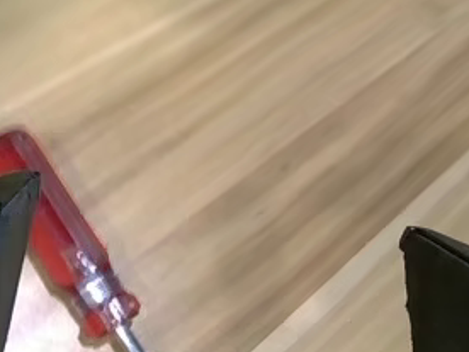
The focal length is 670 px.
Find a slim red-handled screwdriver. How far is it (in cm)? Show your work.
Position in the image: (73, 255)
Edge pixels: (65, 292), (109, 263)
Size in the image = sqrt((109 - 65)**2 + (292 - 263)**2) = 53 px
True size ~ 1.9 cm
Distance from the camera = focal length * true size / size in the image = 670 * 1.9 / 53 = 24.0 cm
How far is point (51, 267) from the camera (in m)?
0.247
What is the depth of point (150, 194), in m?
0.271
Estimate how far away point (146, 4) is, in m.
0.310
